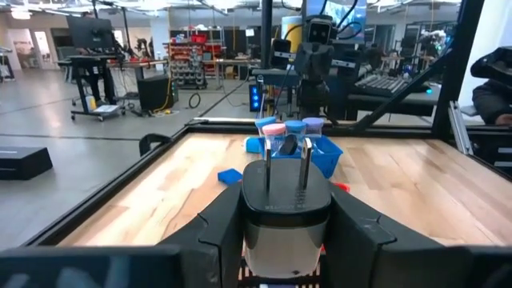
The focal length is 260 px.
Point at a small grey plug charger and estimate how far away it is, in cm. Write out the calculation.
Pixel: (286, 199)
Opposite edges: (245, 210), (329, 206)
Size in the image = sqrt((329 - 245)^2 + (210 - 206)^2) = 84 px
True size: about 2.7 cm
Distance from the camera = focal length * true size / size in the image = 260 * 2.7 / 84 = 8.4 cm
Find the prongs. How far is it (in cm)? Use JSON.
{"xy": [305, 165], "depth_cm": 9.4}
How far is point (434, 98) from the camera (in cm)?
91.5
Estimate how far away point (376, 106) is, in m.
0.973
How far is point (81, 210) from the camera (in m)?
0.384
